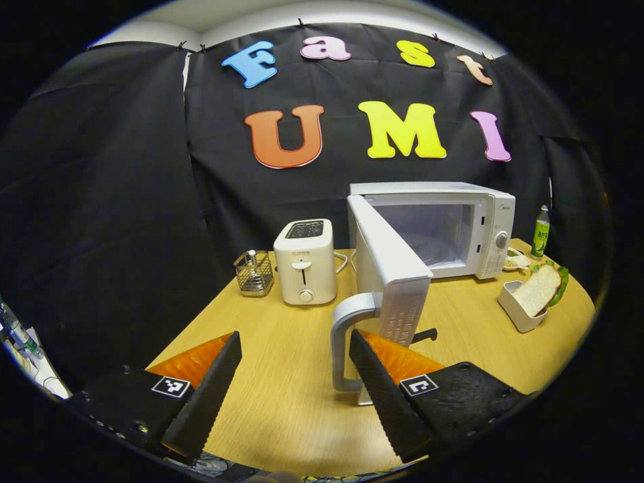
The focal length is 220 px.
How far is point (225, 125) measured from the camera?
65.9 cm

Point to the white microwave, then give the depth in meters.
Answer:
[475, 225], 0.398 meters

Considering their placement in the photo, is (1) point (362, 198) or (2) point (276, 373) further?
(1) point (362, 198)

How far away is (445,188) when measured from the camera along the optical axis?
0.404 m

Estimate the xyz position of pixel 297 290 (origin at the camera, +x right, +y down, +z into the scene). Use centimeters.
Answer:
(-4.8, 11.1, 41.8)

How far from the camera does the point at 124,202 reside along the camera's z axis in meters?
0.457

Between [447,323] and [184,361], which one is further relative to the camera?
[447,323]

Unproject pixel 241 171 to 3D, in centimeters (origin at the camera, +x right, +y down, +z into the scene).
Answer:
(-29.1, -29.8, 71.4)

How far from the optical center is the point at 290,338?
339 mm

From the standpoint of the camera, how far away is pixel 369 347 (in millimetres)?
114

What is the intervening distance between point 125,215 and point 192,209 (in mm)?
270

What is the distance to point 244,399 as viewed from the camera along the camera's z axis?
8.11 inches

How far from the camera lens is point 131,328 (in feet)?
1.482

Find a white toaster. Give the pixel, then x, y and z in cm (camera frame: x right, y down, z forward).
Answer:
(304, 261), at (-3.1, 4.3, 39.5)

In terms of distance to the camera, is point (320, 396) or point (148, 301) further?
point (148, 301)

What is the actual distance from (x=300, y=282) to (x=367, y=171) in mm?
536

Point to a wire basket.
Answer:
[255, 272]

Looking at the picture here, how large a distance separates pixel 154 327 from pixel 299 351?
2.044 feet

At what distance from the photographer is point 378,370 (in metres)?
0.089

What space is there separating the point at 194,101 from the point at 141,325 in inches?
41.11
